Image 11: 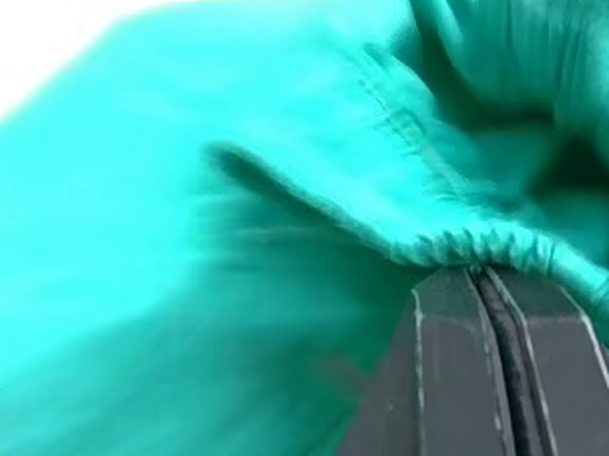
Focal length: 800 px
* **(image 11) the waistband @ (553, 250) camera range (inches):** 3.4
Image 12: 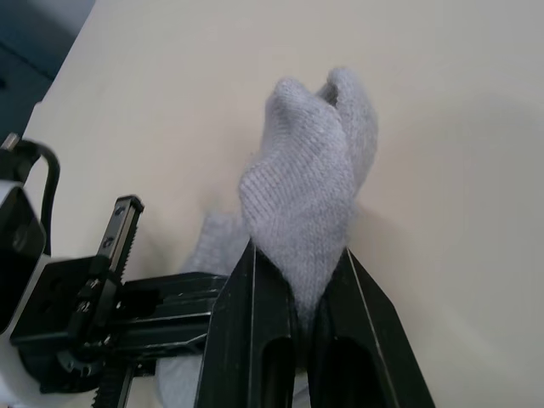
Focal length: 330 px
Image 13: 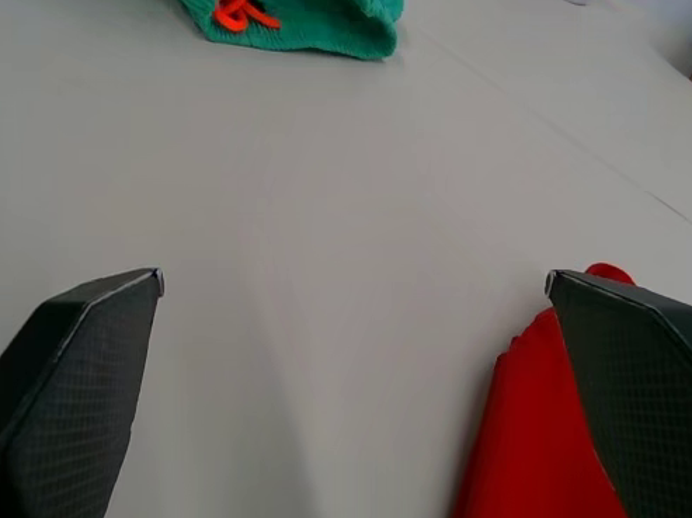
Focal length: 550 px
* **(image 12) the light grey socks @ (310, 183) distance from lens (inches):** 2.5
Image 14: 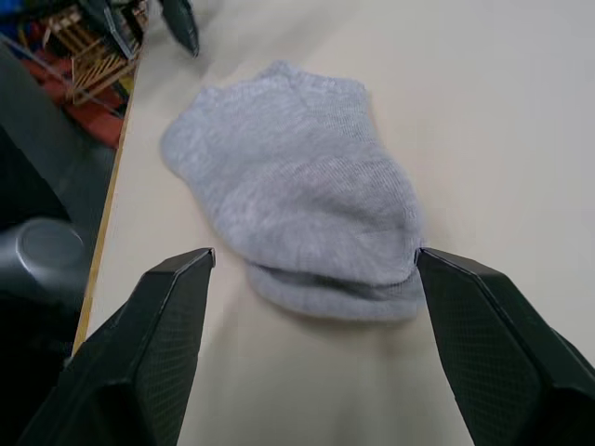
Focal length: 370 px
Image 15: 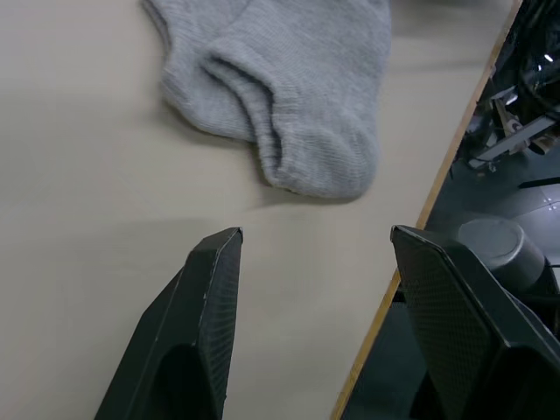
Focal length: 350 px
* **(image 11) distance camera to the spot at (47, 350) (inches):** 4.4
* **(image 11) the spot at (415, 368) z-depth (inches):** 2.7
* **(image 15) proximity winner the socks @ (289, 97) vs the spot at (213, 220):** spot at (213, 220)
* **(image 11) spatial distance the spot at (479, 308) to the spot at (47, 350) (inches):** 2.5
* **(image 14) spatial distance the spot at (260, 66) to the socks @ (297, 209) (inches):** 6.6
